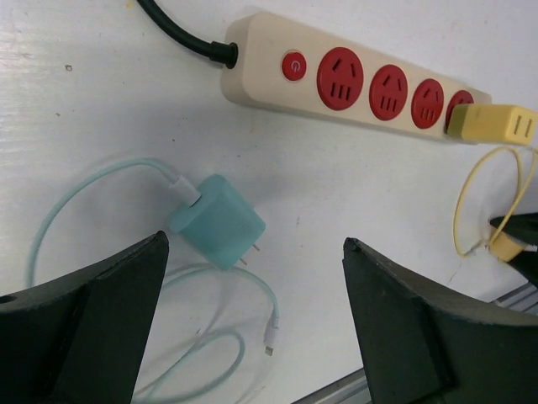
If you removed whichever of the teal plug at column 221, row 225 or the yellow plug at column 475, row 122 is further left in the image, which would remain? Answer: the yellow plug
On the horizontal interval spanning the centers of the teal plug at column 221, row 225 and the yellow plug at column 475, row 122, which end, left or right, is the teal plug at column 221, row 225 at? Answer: left
